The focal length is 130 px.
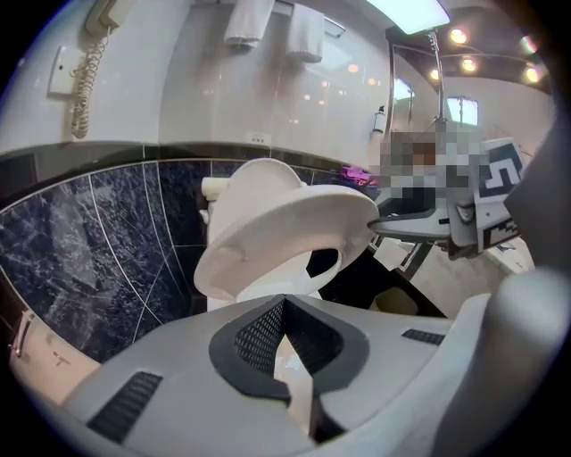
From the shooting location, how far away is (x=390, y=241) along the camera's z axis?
39.9cm

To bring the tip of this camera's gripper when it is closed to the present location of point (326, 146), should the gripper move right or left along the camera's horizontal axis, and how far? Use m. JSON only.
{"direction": "right", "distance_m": 0.203}

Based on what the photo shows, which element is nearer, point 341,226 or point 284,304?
point 284,304

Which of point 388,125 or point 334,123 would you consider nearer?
point 334,123

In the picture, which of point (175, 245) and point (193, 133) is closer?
point (193, 133)

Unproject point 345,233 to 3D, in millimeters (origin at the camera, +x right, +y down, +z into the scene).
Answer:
(89, 9, 179)

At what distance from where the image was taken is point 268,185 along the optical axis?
40.0 centimetres

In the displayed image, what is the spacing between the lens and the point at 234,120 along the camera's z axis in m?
0.42

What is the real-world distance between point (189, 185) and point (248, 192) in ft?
1.01

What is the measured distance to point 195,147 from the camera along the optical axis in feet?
1.39

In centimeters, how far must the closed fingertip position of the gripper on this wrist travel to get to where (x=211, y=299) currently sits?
45.0

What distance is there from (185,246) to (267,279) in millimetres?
462

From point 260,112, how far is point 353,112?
484mm

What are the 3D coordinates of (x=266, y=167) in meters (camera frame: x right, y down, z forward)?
(-0.048, -0.176, 0.379)

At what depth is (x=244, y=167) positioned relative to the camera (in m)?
0.35

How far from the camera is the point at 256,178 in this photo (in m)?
0.38

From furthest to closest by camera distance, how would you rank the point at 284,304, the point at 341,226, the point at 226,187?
the point at 226,187
the point at 341,226
the point at 284,304

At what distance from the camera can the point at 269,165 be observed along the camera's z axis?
380 mm

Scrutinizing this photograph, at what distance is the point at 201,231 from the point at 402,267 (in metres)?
0.83

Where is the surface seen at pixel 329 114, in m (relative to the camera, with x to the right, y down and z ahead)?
(0.221, -0.526, 0.505)

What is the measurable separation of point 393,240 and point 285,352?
583 mm

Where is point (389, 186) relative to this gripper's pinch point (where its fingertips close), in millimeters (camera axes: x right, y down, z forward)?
(145, -111, 49)

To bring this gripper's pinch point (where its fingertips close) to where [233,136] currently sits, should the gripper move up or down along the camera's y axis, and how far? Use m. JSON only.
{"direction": "up", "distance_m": 0.406}

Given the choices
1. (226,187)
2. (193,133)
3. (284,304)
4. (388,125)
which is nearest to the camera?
(284,304)

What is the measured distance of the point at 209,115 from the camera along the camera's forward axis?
383 millimetres

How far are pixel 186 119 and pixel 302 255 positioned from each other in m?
0.69

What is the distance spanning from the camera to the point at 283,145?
52.5 cm
